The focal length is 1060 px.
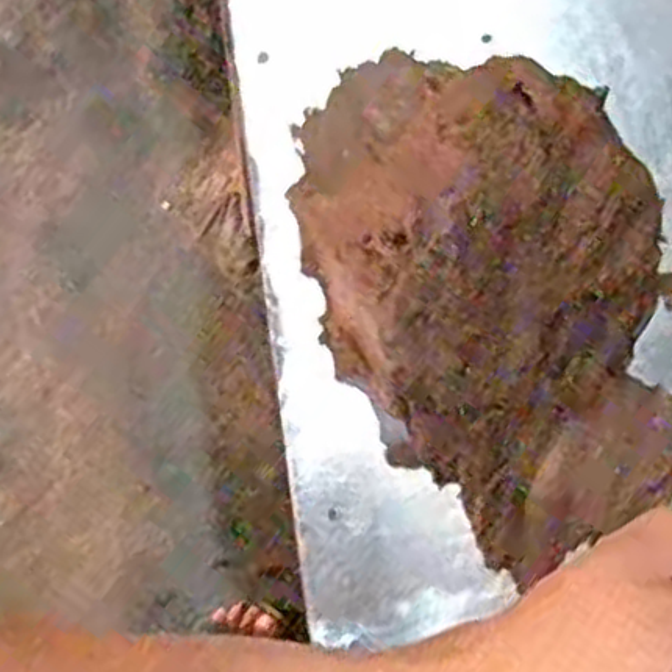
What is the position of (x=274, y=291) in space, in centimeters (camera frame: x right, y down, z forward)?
(-3.8, -2.8, 66.9)

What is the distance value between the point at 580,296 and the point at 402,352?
121 millimetres

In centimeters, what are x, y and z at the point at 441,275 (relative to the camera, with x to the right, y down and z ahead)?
(5.9, -3.4, 58.5)

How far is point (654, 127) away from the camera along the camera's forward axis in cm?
71.5

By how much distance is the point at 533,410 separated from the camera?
0.61 metres

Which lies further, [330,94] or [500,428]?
[330,94]

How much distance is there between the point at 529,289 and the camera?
60.8 cm

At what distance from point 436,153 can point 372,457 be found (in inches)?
7.23

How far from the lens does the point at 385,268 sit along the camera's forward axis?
0.60 metres

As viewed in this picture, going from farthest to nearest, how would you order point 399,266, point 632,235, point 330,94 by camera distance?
point 330,94, point 632,235, point 399,266

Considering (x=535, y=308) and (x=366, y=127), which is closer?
(x=535, y=308)

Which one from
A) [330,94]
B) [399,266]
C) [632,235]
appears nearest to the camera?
[399,266]

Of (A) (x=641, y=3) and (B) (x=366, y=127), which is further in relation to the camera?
(A) (x=641, y=3)

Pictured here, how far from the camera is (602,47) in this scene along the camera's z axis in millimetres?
746

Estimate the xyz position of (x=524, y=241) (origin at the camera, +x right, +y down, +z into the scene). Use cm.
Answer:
(11.0, -5.5, 60.7)

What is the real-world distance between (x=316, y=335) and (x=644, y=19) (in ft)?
1.16

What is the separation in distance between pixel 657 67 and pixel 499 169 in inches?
8.76

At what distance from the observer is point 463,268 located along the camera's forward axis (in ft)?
1.93

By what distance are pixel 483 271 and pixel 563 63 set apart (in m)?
0.23

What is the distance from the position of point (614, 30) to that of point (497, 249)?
0.26 m

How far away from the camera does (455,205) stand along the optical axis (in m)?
0.59

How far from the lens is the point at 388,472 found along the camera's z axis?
61.1cm

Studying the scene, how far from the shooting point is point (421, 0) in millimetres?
765
